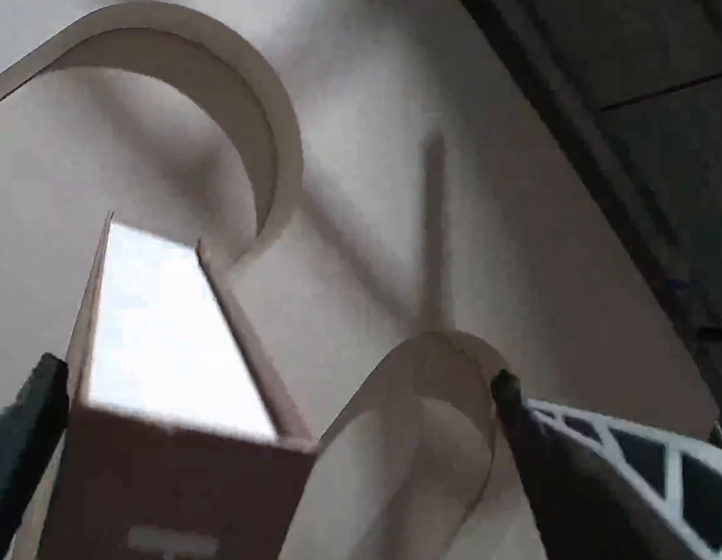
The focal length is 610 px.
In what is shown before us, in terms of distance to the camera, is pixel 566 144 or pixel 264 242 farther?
pixel 566 144

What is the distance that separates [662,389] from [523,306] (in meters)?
0.927

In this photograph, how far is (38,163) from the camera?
1.532m

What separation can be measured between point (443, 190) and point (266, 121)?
0.631 metres

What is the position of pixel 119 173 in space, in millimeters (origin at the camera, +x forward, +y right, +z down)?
(1650, -687, -300)

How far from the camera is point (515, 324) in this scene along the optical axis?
7.145ft

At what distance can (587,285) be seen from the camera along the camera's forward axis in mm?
2399

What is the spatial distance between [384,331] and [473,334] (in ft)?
1.198

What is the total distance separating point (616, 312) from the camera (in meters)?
2.492

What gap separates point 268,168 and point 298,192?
21.7 centimetres

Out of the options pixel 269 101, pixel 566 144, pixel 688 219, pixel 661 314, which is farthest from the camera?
pixel 688 219

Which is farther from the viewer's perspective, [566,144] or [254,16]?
[566,144]

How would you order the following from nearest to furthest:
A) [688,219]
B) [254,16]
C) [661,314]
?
[254,16] < [661,314] < [688,219]

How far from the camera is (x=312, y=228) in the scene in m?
1.760

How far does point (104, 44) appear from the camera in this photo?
5.356 feet

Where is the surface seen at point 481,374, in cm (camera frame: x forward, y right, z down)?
(232.2, 45.6, 35.5)

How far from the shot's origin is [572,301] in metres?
2.349

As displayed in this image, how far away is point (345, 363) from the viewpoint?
70.93 inches

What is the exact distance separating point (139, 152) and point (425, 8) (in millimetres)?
1097

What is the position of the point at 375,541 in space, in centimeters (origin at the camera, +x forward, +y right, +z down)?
(206.7, 5.8, 88.8)

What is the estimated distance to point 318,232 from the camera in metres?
1.773

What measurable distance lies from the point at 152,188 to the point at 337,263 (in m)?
0.587
